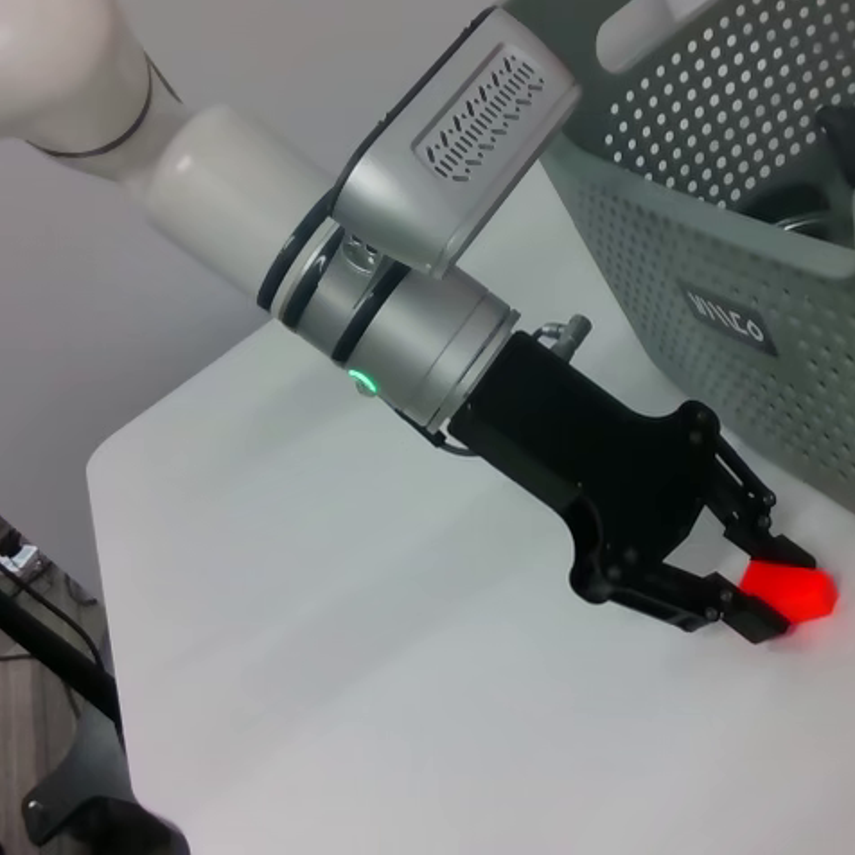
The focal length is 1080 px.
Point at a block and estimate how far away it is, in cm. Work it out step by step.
Location: (787, 595)
Opposite edges: (740, 588), (836, 601)
Apparent size = √((836 - 740)² + (601 - 588)²) = 97 px
True size ≈ 3.5 cm
Distance = focal length × true size / apparent size = 1080 × 3.5 / 97 = 39.0 cm
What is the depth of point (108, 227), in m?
0.816
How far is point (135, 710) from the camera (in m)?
0.589
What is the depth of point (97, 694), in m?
1.526
